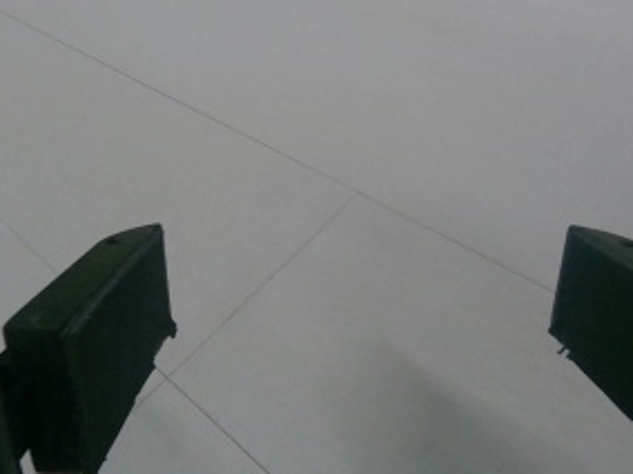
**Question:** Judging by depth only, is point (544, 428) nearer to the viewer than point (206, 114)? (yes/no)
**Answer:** yes

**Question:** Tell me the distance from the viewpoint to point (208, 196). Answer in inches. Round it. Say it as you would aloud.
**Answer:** seven inches

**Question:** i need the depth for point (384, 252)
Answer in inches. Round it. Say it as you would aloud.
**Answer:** six inches

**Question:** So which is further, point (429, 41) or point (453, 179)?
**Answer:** point (429, 41)

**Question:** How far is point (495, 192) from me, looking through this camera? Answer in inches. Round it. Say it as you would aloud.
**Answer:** seven inches

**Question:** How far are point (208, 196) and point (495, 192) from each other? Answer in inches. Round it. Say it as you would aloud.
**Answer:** four inches

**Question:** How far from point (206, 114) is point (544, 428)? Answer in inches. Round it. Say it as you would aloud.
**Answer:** seven inches

